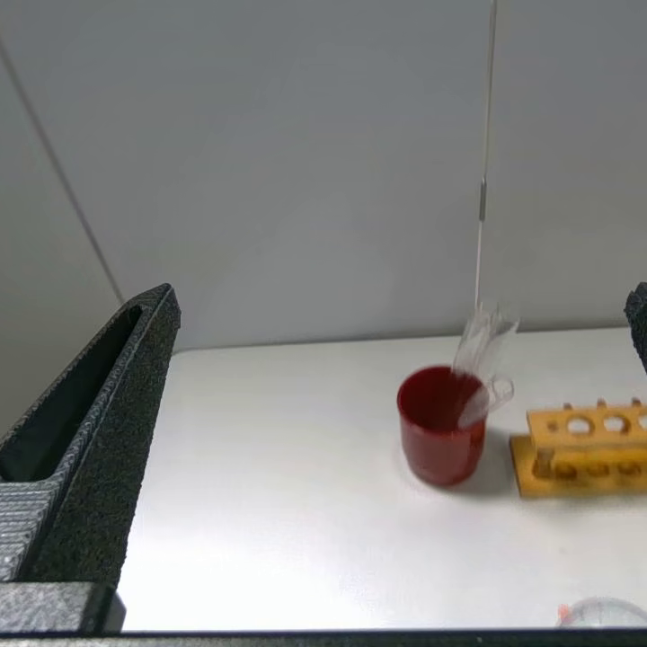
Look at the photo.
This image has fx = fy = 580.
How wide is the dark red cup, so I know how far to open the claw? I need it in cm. Approx. 7.3 cm
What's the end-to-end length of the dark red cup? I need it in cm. Approx. 11.1 cm
